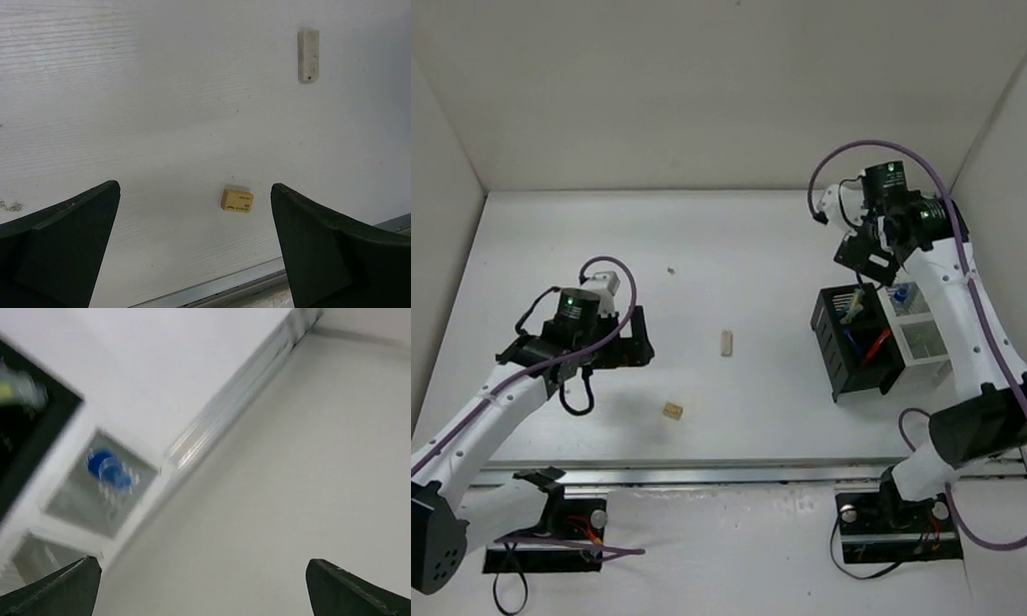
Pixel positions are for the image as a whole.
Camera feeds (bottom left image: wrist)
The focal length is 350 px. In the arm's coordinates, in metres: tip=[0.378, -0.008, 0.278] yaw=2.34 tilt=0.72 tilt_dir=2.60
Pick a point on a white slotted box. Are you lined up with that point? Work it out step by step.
White slotted box: pixel (147, 511)
Where the gripper would land if lowered straight down: (58, 440)
Error right in the picture ≈ 0.058 m
Error up in the picture ≈ -0.091 m
Picture right, in the arm's axes = (cos(yaw), sin(yaw)) = (cos(2.34), sin(2.34)) = (-0.696, 0.718)
Picture up, in the arm's axes = (-sin(yaw), cos(yaw)) = (-0.718, -0.696)
Move = error right × picture right + error up × picture up = 0.058 × (-0.696, 0.718) + (-0.091) × (-0.718, -0.696) = (0.025, 0.105) m
New position = tip + move = (0.378, -0.008) + (0.025, 0.105) = (0.403, 0.097) m
Length of the move = √(0.025² + 0.105²) = 0.108 m
Lined up (within 0.02 m)? 0.108 ≥ 0.02, so no
